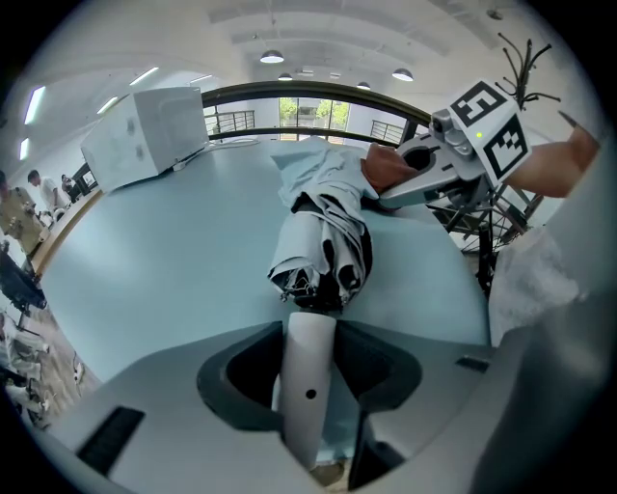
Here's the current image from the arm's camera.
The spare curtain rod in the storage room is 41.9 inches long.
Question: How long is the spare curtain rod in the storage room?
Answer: 41.9 inches

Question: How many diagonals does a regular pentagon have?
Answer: A regular pentagon has five diagonals.

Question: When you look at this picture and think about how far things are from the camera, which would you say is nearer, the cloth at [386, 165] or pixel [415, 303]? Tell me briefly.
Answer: Weighing the cloth at [386, 165] against pixel [415, 303] for camera distance, the nearer is pixel [415, 303].

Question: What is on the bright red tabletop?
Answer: The tabletop is pale blue, not red.

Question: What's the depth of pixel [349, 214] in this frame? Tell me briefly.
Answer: In camera coordinates, pixel [349, 214] has a depth of 9.9 cm.

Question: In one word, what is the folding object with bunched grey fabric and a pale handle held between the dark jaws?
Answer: Umbrella

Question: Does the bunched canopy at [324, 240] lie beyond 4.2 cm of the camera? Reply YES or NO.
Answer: YES

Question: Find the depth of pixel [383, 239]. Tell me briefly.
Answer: Along the camera's viewing axis, pixel [383, 239] is 18.0 cm out.

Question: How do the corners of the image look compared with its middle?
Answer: The corners are dark, leaving a rounded fisheye view in the middle.

